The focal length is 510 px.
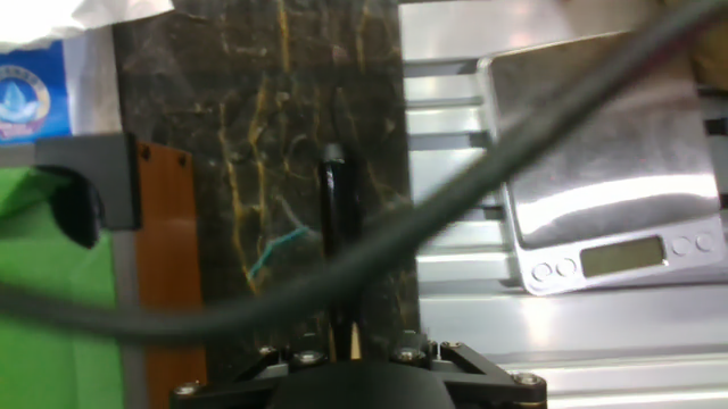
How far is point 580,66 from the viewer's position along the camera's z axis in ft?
0.859

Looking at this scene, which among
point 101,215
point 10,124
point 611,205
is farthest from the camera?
point 611,205

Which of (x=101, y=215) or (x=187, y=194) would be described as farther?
(x=187, y=194)

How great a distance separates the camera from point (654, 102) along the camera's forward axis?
0.262 m

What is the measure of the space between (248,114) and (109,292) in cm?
11.6

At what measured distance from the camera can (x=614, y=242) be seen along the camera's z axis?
10.37 inches

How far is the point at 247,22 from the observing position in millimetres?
276

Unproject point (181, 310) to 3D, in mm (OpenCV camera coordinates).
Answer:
(-88, 52, 244)

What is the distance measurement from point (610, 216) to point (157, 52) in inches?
9.93

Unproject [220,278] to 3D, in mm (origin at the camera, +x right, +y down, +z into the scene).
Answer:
(-79, 42, 276)

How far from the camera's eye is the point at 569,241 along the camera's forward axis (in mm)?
263

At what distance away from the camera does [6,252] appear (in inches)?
8.77

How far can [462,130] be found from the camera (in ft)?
0.904

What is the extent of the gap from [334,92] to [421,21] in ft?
0.197

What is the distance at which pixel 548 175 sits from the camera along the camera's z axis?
26.3 centimetres

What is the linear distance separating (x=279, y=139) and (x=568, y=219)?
0.513ft

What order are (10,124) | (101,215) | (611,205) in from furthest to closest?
(611,205), (10,124), (101,215)

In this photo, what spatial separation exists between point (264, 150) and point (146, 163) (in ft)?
0.223

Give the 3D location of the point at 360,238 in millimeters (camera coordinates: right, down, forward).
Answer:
(-4, 20, 270)

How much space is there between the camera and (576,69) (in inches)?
10.33

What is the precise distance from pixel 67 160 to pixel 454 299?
0.633 feet

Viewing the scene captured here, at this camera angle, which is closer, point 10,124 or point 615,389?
point 10,124
